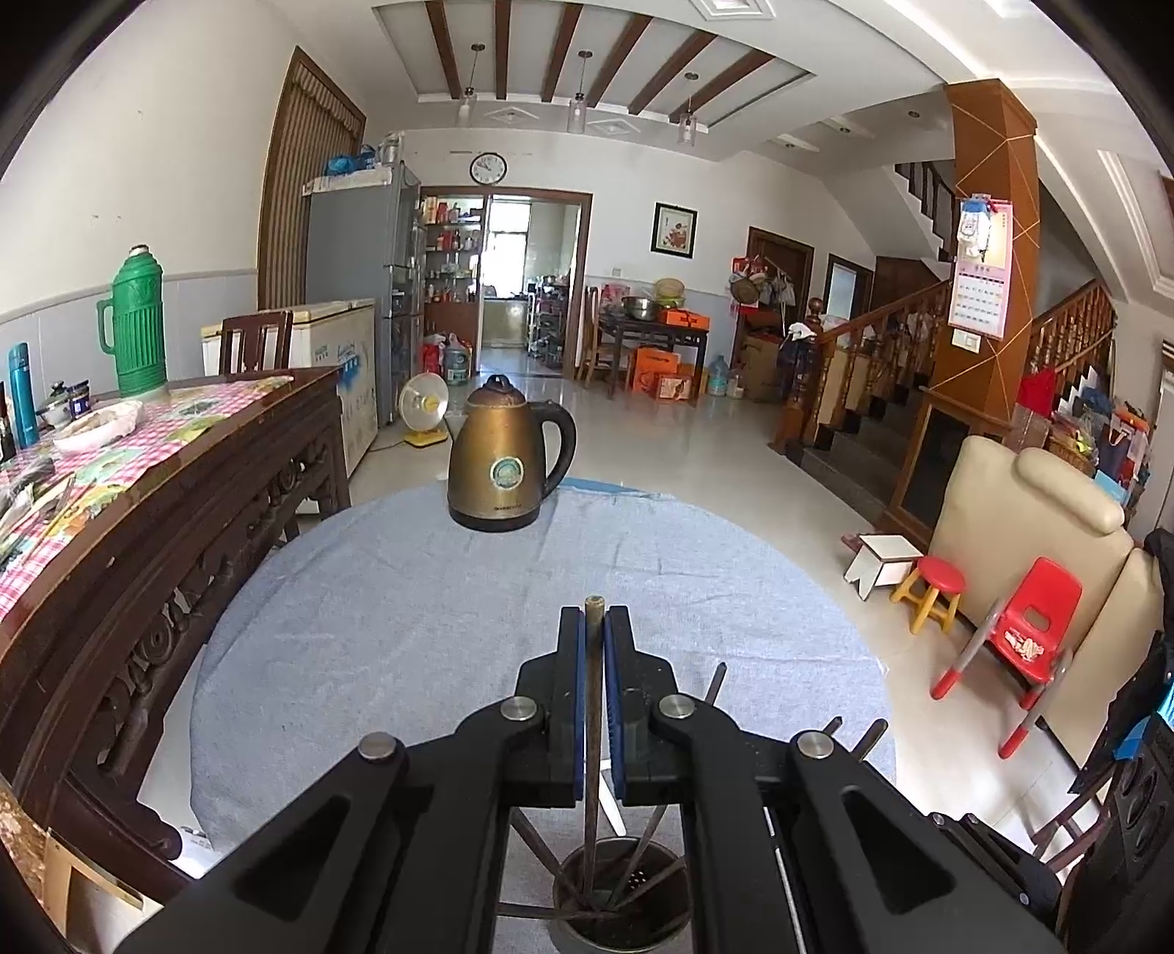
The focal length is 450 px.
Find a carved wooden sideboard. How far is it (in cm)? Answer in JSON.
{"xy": [205, 541], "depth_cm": 41.2}
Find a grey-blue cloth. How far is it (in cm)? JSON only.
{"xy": [393, 617], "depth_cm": 49.8}
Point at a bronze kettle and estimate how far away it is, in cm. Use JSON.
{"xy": [499, 481], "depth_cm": 66.3}
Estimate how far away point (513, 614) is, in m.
0.532
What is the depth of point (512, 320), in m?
4.629
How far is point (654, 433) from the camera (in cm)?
327.2
